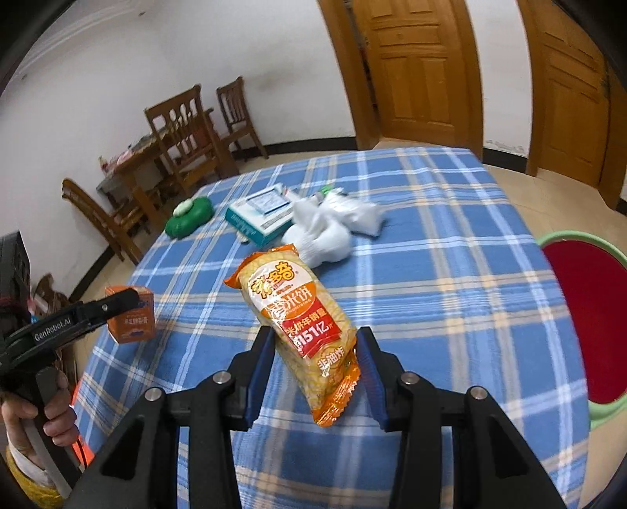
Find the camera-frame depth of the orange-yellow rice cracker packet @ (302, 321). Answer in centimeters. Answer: I'd estimate 11.9 cm.
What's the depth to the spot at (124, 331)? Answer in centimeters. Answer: It's 16.6 cm away.
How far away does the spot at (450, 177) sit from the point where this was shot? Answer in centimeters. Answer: Around 26.9 cm.
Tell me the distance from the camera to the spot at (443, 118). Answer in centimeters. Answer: Roughly 137.6 cm.
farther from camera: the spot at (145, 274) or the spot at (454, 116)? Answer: That would be the spot at (454, 116).
